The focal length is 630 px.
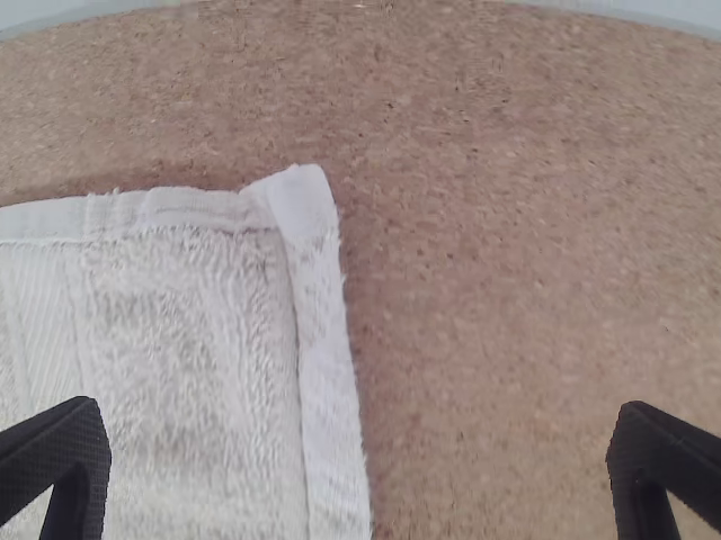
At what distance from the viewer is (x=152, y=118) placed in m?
0.13

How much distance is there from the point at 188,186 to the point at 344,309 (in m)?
0.04

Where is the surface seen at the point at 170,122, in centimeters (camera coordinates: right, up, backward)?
(-4.3, 3.6, -12.6)

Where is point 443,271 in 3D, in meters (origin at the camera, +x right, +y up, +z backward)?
(0.015, 0.002, -0.124)

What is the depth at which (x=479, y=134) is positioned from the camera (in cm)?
12.1

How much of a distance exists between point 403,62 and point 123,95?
64 millimetres

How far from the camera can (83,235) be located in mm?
129

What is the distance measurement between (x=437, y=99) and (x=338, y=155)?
0.02m

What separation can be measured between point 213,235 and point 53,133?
0.05 m

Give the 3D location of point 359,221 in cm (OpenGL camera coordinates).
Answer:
(-0.2, 1.3, -12.4)

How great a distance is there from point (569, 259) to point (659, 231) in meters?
0.02

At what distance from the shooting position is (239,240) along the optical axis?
126mm

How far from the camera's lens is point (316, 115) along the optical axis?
0.12 meters

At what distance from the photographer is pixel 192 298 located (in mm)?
127

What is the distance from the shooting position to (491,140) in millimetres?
121

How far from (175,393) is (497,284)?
73 millimetres

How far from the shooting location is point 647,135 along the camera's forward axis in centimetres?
11.8

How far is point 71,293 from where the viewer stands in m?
0.13
